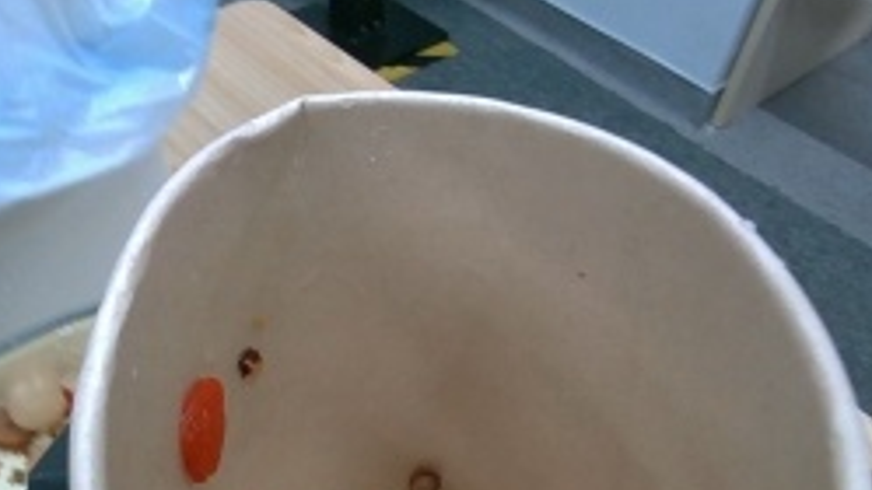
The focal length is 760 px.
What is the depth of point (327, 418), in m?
0.143
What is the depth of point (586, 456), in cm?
12.4
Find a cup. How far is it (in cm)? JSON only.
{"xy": [527, 323], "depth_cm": 12.0}
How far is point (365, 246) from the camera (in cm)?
11.6
